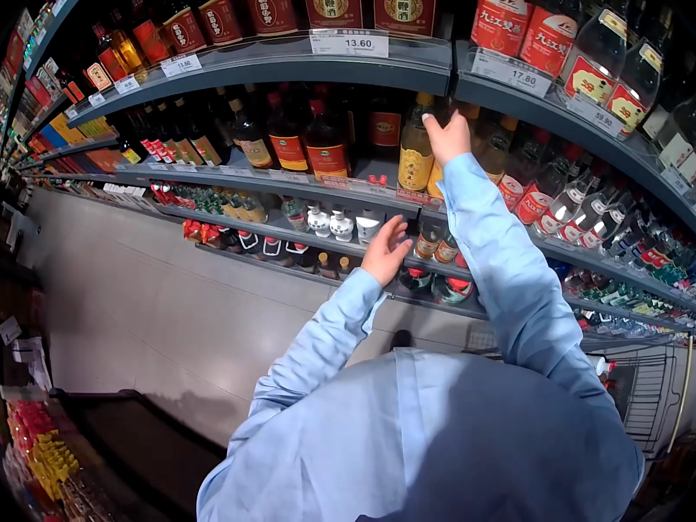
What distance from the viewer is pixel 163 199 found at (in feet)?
3.201

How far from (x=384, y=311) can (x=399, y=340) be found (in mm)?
162

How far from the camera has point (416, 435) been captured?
205 mm

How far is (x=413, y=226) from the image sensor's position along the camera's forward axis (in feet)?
2.839

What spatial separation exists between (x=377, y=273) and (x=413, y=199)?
0.235m

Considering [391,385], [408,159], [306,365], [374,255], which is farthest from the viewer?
[408,159]

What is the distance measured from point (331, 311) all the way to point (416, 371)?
167 mm

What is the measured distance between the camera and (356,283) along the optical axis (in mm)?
398

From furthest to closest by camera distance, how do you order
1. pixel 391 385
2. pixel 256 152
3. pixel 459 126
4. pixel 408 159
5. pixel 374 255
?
pixel 256 152 > pixel 408 159 > pixel 374 255 > pixel 459 126 > pixel 391 385

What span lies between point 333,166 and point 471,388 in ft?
1.566

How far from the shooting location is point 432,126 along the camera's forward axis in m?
0.326

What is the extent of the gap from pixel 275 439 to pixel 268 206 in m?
0.877

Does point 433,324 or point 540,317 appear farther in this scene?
point 433,324

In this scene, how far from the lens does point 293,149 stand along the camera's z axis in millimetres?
543

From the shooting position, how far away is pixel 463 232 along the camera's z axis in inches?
13.75

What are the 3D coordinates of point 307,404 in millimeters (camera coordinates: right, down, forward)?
(-39, 138, 229)

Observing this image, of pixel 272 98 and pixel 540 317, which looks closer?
pixel 540 317

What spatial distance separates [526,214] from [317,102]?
0.482 meters

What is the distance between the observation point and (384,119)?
0.527 meters

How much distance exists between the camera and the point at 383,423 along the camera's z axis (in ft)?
0.713

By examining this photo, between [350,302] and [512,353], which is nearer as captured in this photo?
[512,353]

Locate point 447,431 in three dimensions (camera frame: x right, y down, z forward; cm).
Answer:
(9.0, 15.4, 19.4)

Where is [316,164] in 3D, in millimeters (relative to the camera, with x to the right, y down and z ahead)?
(-64, -201, 528)
